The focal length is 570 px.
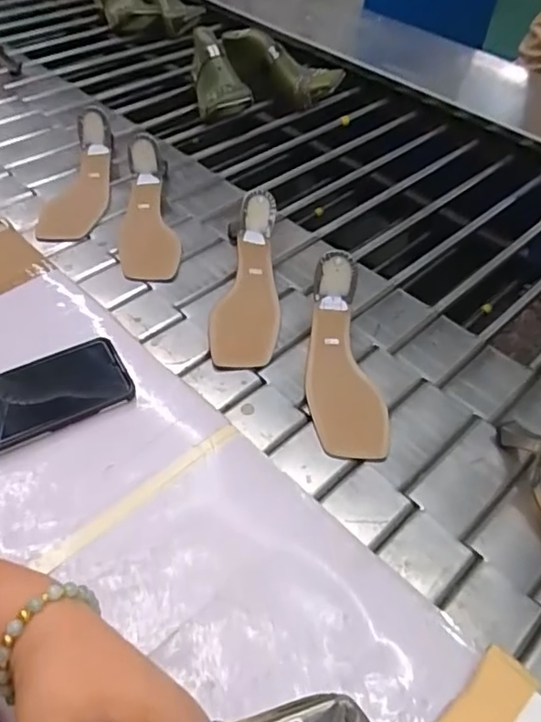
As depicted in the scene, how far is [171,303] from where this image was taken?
0.650 metres

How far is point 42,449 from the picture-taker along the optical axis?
1.541ft

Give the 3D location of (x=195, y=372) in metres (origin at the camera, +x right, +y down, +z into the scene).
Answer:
(-0.078, 0.012, 0.590)

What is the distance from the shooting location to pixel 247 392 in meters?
0.574

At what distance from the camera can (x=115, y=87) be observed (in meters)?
1.016

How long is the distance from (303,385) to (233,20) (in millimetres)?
852

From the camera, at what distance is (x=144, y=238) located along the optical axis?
2.353ft

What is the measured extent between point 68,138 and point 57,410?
1.840 ft

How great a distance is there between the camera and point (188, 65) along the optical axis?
1097mm

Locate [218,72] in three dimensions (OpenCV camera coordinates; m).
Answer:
(-0.084, -0.469, 0.928)

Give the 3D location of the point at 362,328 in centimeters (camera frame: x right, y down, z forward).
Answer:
(10.3, -3.6, 64.2)

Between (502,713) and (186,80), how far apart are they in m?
1.052

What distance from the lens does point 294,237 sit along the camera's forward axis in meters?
0.738

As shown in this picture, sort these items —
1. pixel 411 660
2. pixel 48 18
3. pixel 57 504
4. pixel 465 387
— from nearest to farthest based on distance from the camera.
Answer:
pixel 411 660 → pixel 57 504 → pixel 465 387 → pixel 48 18

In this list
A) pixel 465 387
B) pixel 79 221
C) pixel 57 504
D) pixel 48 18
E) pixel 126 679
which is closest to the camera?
pixel 126 679

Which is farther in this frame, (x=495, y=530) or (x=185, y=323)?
(x=185, y=323)

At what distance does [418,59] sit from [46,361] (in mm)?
1003

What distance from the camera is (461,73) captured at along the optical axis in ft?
3.586

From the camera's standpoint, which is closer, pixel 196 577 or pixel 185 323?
pixel 196 577

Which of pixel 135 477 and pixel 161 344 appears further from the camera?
pixel 161 344

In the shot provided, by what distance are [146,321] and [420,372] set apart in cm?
30.3

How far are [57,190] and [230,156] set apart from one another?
10.59 inches

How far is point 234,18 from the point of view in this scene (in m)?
1.089
